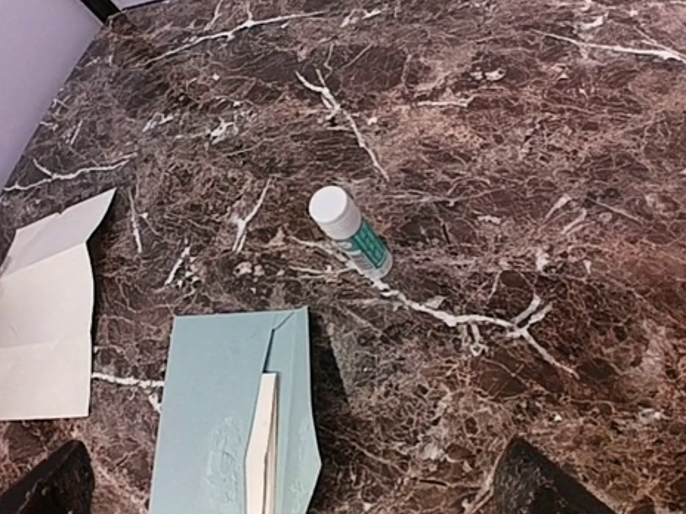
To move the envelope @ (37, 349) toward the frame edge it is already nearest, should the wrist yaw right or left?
Right.
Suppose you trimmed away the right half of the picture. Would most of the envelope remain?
Yes.
